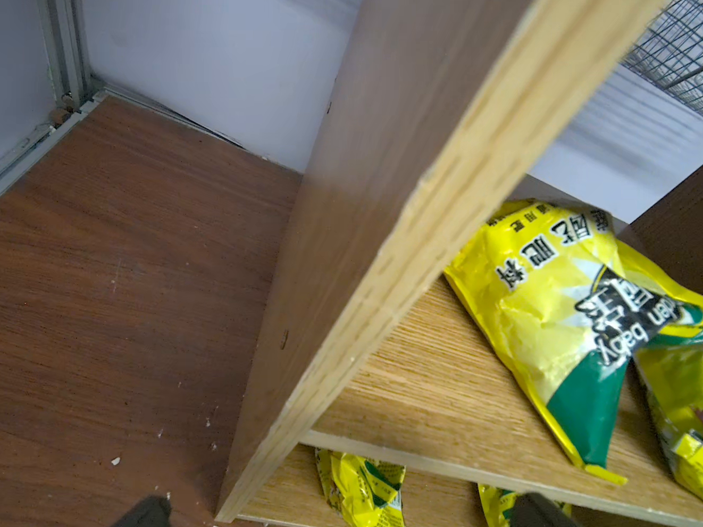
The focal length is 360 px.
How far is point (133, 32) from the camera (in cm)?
40.6
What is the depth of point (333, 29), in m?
0.386
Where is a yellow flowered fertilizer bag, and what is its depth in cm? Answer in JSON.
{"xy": [566, 300], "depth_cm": 15.3}
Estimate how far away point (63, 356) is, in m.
0.257
